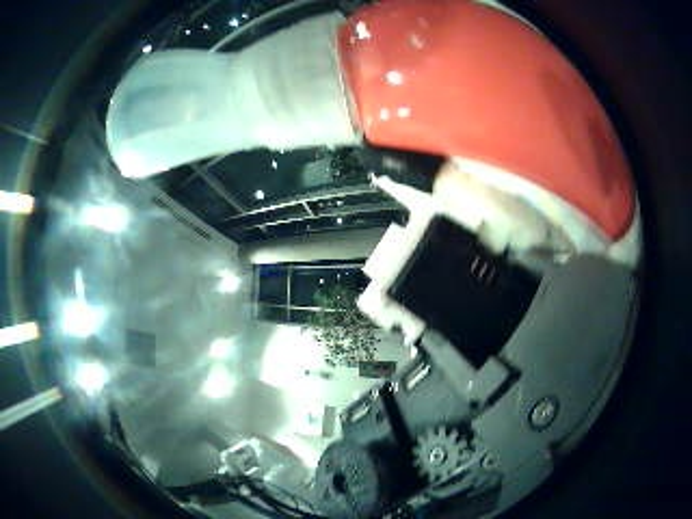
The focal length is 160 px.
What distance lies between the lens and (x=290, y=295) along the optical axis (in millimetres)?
4194

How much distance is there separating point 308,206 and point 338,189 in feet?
1.955

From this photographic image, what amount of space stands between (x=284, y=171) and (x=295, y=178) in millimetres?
261

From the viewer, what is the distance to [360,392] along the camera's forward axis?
2.667 metres

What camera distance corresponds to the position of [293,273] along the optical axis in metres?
4.414

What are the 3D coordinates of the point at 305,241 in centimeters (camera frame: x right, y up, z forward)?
(-70.3, 27.2, 318.0)

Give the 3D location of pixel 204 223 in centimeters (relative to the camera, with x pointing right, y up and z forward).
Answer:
(-285.8, 65.0, 276.6)

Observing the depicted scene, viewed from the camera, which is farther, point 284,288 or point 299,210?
point 284,288

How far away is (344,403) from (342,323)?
6.408ft

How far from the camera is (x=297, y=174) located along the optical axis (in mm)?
2548

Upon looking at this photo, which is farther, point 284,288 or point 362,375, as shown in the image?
point 284,288

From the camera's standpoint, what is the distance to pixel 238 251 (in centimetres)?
374.5

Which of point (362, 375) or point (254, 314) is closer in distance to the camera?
point (362, 375)

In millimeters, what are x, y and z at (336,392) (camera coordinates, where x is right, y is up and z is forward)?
(-118, -2824, 2766)

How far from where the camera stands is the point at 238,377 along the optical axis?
321.7 cm

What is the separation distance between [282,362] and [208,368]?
67.66 inches

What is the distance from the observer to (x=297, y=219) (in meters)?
2.941

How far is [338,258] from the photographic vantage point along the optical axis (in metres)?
3.048

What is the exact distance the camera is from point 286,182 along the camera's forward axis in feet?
8.443

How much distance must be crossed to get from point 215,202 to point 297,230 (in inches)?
72.62

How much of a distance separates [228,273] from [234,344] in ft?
5.866
